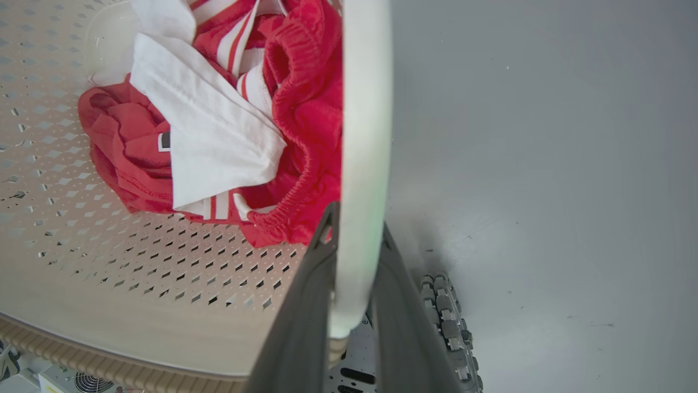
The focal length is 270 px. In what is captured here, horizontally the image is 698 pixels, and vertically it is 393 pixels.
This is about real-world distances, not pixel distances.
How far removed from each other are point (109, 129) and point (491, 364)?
0.460 m

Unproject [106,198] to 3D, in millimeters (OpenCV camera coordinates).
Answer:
(-202, 5, 221)

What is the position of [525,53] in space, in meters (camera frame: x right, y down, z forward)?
(0.148, -0.115, 0.218)

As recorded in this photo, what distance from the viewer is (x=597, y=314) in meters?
0.270

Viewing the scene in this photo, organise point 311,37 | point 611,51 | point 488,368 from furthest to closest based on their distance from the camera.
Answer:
1. point 488,368
2. point 611,51
3. point 311,37

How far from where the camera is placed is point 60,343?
0.116 meters

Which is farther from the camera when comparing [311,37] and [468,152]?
[468,152]

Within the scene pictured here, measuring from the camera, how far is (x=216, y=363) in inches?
4.73

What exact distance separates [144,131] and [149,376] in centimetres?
16.8

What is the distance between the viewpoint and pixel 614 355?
0.918 ft

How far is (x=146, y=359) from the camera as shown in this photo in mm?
116

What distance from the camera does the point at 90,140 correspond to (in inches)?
8.82

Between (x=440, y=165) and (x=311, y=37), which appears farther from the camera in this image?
(x=440, y=165)

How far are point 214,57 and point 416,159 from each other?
18.8 cm

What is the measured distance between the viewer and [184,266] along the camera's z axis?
0.611 ft

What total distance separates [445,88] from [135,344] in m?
0.275

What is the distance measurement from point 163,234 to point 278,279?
0.343 ft

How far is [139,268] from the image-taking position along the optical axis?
0.591 ft

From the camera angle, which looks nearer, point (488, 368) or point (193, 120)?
point (193, 120)

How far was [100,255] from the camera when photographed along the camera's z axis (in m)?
0.181

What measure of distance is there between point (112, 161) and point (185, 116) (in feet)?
0.300

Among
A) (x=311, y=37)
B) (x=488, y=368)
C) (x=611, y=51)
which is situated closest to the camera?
(x=311, y=37)

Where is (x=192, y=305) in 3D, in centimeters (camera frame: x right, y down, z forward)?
(-9.1, 6.7, 15.7)
